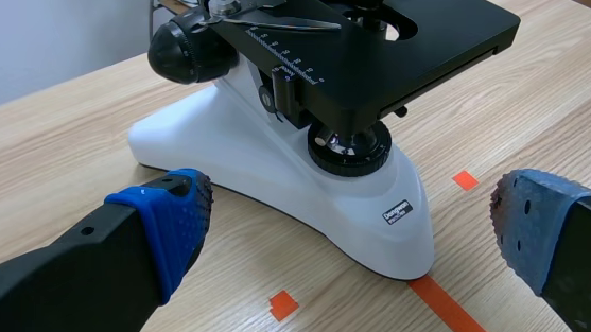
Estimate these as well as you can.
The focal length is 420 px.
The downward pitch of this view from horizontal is 48°.
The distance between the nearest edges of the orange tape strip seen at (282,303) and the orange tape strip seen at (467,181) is 7.7 inches.
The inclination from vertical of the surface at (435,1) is 87°.
